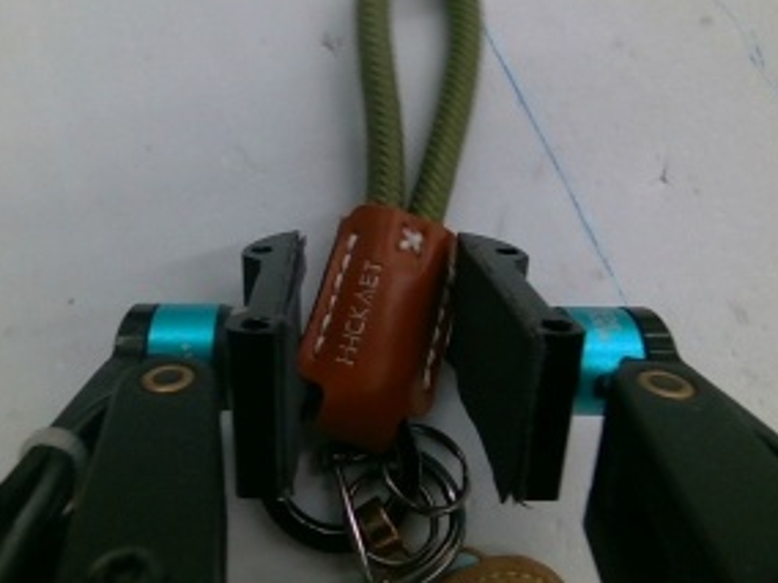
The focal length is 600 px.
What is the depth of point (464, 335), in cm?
9.0
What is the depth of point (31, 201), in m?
0.121
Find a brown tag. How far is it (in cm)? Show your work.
Position in the image: (379, 324)
Opposite edges: (350, 443), (405, 214)
Apparent span = sqrt((405 - 350)**2 + (443 - 214)**2) = 236 px
True span ~ 4.0 cm
Depth = focal length * true span / apparent span = 600 * 4.0 / 236 = 10.2 cm
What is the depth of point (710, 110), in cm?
12.6
